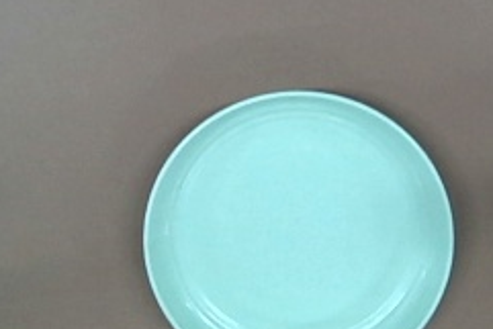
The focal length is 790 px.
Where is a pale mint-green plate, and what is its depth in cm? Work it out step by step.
Location: (299, 215)
Opposite edges: (146, 240), (453, 240)
Size in pixels = 453 - 146 = 307 px
Physical size ≈ 19.8 cm
Distance from the camera = focal length * physical size / size in pixels = 790 * 19.8 / 307 = 51.0 cm
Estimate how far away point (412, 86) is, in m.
0.51
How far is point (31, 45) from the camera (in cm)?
51.4
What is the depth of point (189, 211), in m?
0.52
